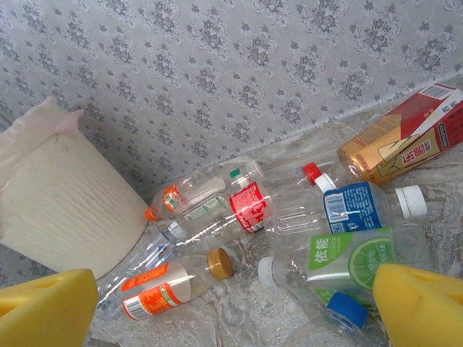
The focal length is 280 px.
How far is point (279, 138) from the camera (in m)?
0.590
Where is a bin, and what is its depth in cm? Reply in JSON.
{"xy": [61, 199], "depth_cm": 46.7}
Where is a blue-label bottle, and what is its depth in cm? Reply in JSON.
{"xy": [358, 206], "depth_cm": 27.3}
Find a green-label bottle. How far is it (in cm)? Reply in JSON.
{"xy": [347, 264], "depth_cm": 24.2}
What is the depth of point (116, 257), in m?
0.554
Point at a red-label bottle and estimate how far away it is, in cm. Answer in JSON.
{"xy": [246, 206], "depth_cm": 38.0}
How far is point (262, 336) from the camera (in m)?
0.297
